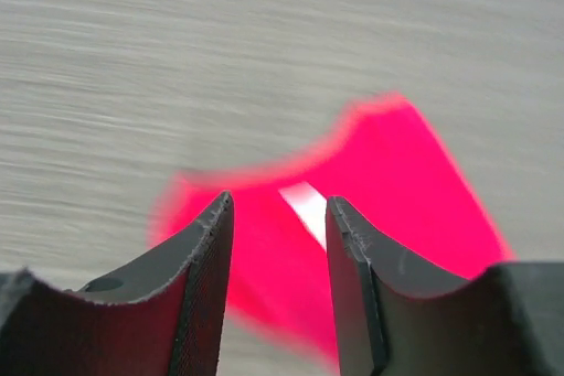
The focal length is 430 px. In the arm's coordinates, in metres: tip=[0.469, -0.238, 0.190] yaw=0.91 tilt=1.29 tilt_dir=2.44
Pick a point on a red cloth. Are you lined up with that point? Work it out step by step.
Red cloth: pixel (383, 160)
Going straight down, the gripper lands at: (255, 274)
Gap right in the picture ≈ 0.096 m
Gap up in the picture ≈ 0.086 m
Picture right, in the arm's axes = (cos(yaw), sin(yaw)) = (cos(0.91), sin(0.91)) = (0.614, 0.790)
Picture up, in the arm's axes = (-sin(yaw), cos(yaw)) = (-0.790, 0.614)
Move = gap right * picture right + gap up * picture up = 0.096 * (0.614, 0.790) + 0.086 * (-0.790, 0.614) = (-0.009, 0.129) m
Goal = tip + move = (0.469, -0.238) + (-0.009, 0.129) = (0.460, -0.109) m
Distance to move = sqrt((-0.009)^2 + 0.129^2) = 0.129 m
Lined up (within 0.02 m)? 0.129 >= 0.02, so no
